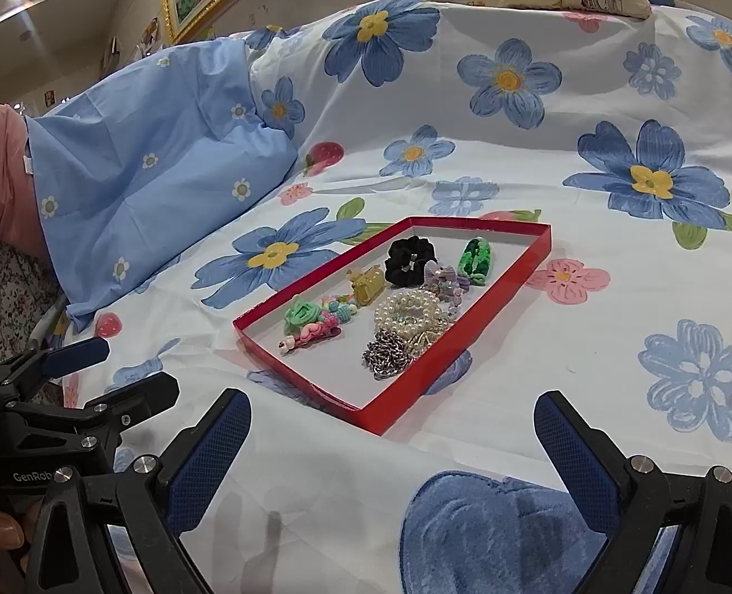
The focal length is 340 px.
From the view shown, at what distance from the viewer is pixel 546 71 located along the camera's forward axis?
0.43 m

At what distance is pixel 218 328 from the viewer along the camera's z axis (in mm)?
370

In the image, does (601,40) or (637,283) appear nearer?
(637,283)

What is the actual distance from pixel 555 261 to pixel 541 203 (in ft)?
0.44

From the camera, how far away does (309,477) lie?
15.5cm

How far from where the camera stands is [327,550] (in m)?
0.12

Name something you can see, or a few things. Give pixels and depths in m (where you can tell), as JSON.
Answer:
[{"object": "green hair tie", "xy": [475, 258]}, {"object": "light blue pillow", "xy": [150, 179], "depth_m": 0.679}, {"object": "silver chain", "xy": [388, 352]}, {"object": "shallow red tray", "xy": [486, 316], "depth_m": 0.255}, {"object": "black scrunchie", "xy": [409, 254], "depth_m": 0.389}]

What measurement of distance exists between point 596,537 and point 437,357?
0.499 feet

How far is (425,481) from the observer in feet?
0.44

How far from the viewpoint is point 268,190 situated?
75.4 centimetres

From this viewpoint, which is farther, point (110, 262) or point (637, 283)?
point (110, 262)

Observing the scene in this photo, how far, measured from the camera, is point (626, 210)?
13.10 inches

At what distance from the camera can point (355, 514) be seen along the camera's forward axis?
0.13 metres

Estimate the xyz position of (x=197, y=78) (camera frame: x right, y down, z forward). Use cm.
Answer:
(-49.7, -61.9, 74.5)

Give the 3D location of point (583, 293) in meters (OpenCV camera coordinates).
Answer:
(0.189, -0.002, 0.256)

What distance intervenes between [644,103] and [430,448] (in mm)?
613

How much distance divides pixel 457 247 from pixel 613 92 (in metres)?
0.41

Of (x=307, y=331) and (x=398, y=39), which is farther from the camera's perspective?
(x=398, y=39)
